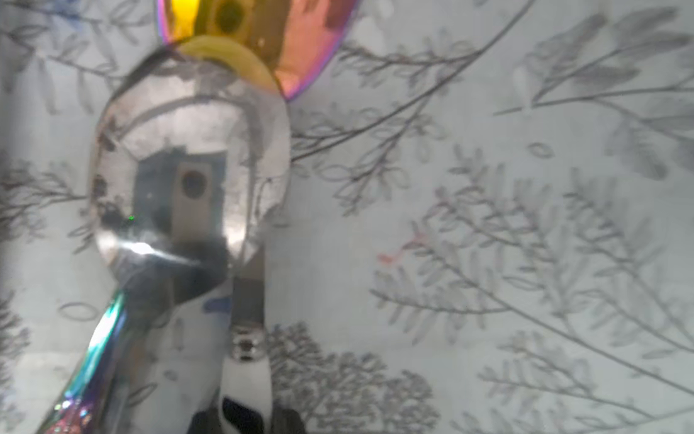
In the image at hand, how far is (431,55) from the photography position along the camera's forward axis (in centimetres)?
9.4

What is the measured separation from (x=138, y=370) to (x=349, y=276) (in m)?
0.050

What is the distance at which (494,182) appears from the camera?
0.341ft

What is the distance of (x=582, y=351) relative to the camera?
0.394ft

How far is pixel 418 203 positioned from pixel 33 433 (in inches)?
3.83

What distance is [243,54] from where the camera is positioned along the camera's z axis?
73 mm

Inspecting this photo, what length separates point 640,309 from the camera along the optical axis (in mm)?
123

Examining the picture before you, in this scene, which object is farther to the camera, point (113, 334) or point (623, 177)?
point (623, 177)

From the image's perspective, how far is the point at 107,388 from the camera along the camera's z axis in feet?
0.268

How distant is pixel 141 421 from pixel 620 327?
0.115 metres

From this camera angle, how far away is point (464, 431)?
115 mm

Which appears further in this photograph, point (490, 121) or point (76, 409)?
point (490, 121)

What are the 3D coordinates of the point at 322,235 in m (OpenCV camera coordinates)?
(-0.006, 0.004, 0.094)

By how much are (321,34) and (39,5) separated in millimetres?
54

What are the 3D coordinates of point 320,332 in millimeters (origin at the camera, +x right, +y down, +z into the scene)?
(-7, 24, 98)

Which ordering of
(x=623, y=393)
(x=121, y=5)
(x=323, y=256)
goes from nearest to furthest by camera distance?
(x=121, y=5), (x=323, y=256), (x=623, y=393)

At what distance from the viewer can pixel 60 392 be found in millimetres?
82

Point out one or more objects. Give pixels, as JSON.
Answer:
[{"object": "cow-patterned spoon", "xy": [189, 181]}]
